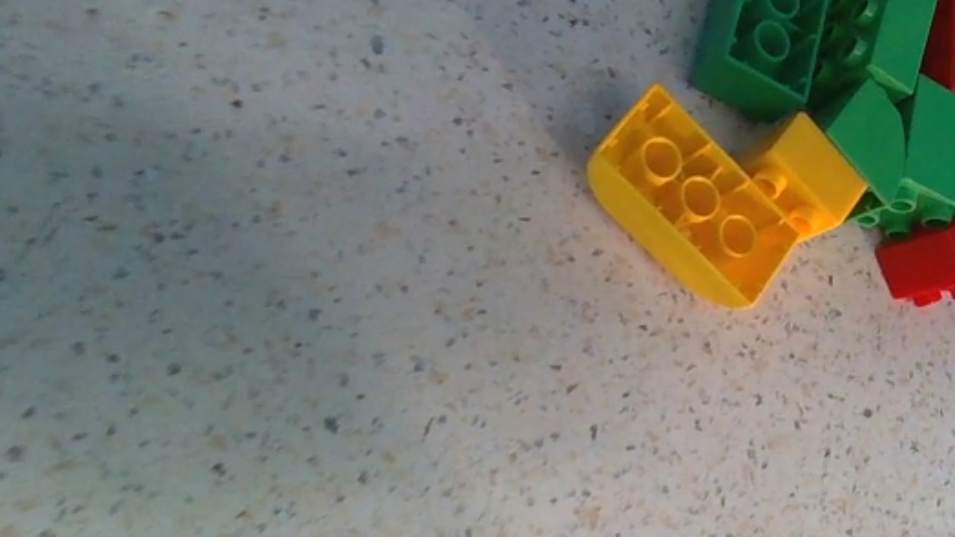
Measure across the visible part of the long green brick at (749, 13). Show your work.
Physical size: about 3.7 cm
Opposite edges: (708, 4), (822, 29)
Size in pixels = sqrt((822 - 708)^2 + (29 - 4)^2) = 117 px
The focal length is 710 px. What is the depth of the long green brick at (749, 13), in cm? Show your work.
Depth = focal length * physical size / size in pixels = 710 * 3.7 / 117 = 22.5 cm
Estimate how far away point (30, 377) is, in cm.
15.9
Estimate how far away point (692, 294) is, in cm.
22.6
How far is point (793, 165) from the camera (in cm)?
20.7
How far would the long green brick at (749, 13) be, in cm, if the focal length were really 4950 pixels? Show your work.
Depth = focal length * physical size / size in pixels = 4950 * 3.7 / 117 = 156.5 cm
